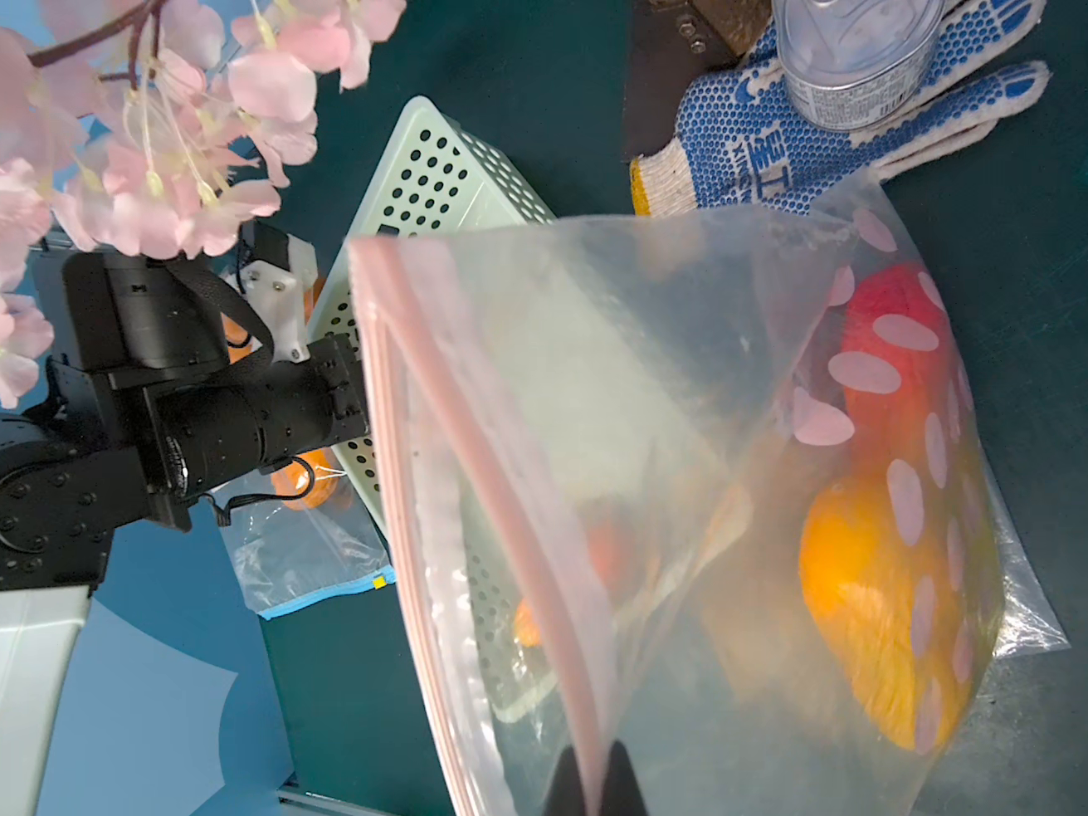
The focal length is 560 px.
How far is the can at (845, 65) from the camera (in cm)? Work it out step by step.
Actual span: about 6.6 cm
Opposite edges: (781, 65), (929, 65)
Span in pixels = 929 - 781 = 148 px
Distance from the camera = focal length * actual span / span in pixels = 560 * 6.6 / 148 = 25.0 cm
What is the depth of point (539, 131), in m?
0.414
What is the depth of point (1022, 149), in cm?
27.5
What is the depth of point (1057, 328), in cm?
27.8
